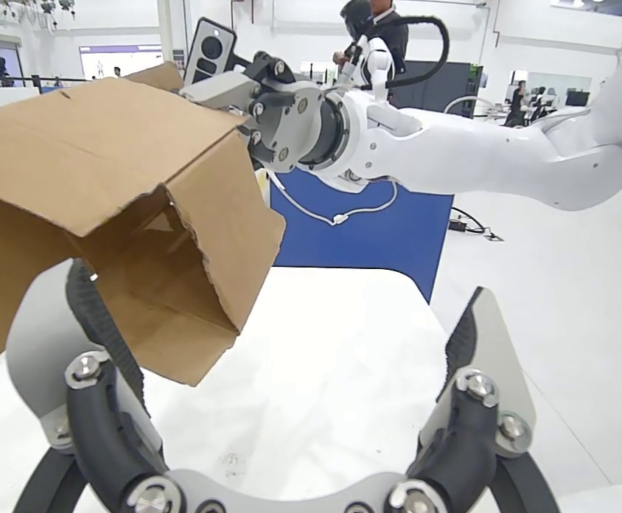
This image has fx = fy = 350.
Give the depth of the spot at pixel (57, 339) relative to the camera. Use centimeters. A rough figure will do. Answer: Around 7 cm.
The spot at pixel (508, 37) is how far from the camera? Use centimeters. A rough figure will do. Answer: Looks like 639 cm.
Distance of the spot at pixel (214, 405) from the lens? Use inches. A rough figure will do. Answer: Roughly 15 in from the viewpoint.
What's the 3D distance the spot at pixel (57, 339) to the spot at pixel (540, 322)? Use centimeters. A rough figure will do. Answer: I'd say 226 cm.
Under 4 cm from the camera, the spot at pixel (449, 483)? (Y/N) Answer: N
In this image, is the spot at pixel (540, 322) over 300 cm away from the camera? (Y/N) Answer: N
